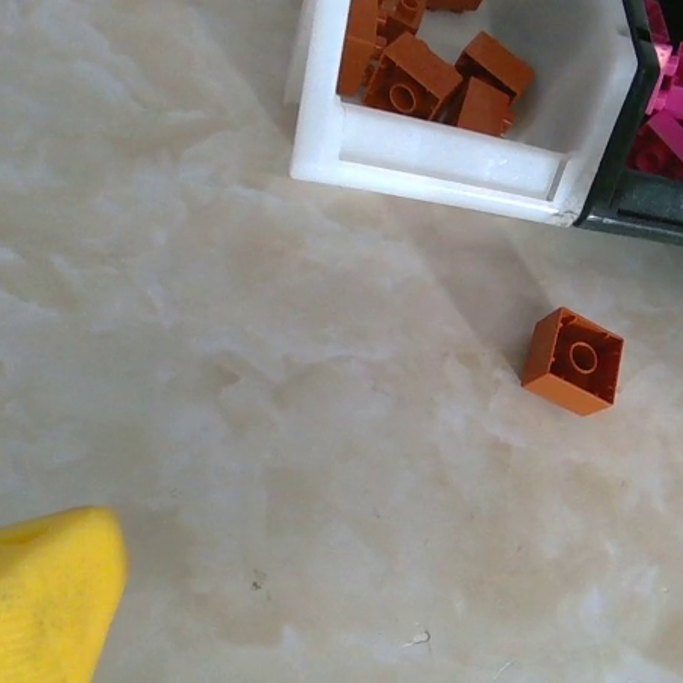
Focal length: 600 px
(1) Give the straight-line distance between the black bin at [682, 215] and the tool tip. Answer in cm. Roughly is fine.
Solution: 23 centimetres
